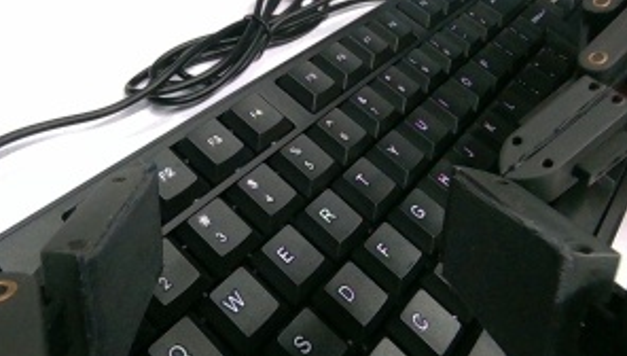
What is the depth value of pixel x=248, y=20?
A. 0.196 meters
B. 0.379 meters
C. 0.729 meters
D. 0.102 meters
A
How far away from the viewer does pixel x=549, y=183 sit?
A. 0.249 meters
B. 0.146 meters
B
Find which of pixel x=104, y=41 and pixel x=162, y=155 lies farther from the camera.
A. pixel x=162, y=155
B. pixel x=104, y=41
B
